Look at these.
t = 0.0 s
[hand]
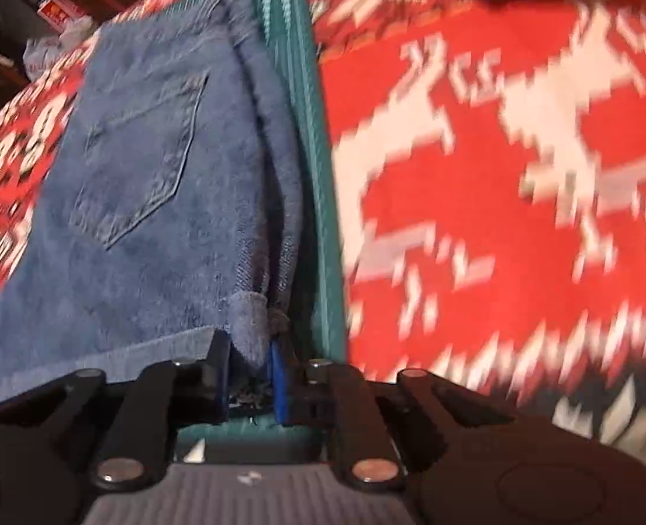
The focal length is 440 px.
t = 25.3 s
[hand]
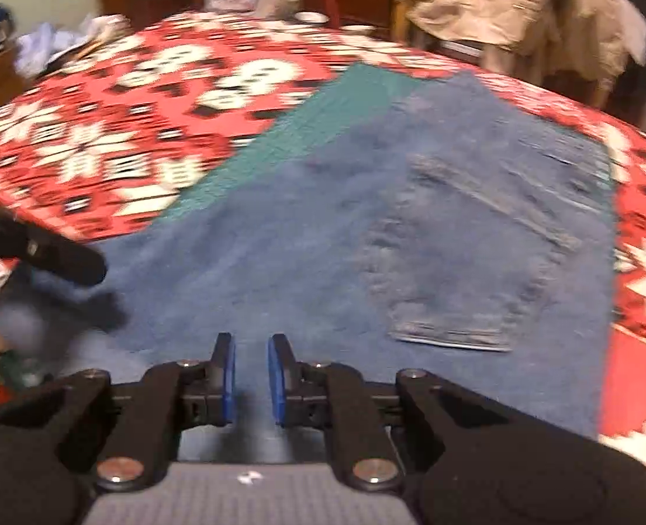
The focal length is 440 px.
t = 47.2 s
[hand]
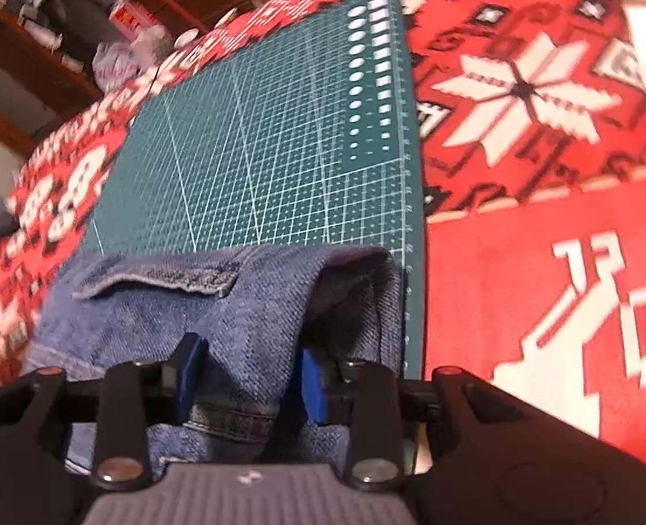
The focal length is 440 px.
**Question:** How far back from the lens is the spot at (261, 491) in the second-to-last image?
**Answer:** 5.3cm

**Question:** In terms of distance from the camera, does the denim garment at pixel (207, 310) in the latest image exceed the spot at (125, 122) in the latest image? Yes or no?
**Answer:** no

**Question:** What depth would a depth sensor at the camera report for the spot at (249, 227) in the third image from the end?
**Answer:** 18.8cm

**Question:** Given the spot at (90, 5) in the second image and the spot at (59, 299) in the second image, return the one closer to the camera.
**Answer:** the spot at (59, 299) in the second image

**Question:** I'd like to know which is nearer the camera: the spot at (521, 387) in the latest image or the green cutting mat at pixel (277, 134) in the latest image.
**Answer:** the spot at (521, 387) in the latest image

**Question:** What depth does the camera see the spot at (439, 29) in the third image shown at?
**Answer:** 23.7cm

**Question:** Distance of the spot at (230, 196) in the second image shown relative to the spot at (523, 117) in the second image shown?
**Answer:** 24.6cm

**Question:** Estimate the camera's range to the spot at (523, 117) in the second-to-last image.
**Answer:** 31.8cm

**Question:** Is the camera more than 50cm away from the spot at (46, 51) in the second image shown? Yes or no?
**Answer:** yes

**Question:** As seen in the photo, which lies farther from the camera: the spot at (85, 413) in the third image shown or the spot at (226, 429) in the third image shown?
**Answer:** the spot at (226, 429) in the third image shown

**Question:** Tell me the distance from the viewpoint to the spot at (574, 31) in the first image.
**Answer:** 18.3cm

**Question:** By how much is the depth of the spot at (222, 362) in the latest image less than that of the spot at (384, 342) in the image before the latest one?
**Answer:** 7.0cm

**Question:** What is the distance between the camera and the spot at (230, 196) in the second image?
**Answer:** 26.0cm

